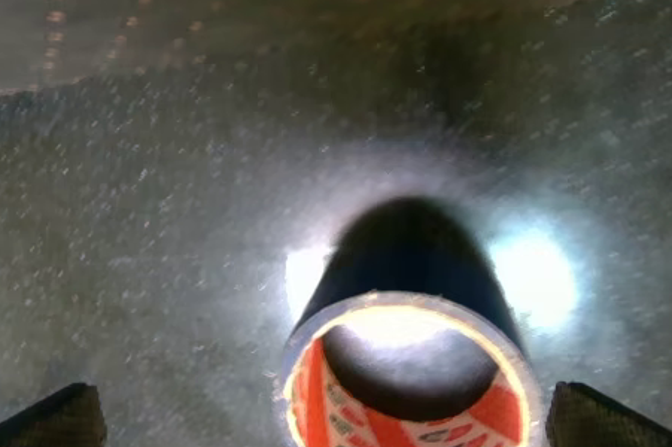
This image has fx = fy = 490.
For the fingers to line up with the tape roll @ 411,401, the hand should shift 2.9 cm right.
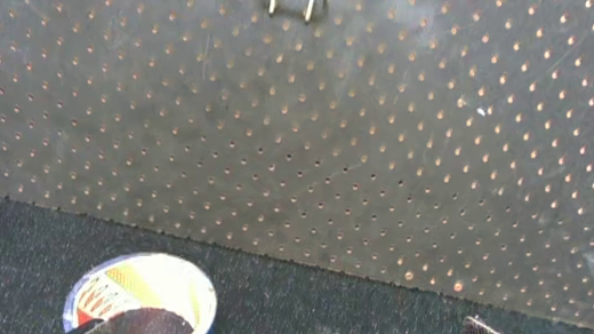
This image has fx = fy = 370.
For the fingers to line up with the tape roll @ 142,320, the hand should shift 12.2 cm left.
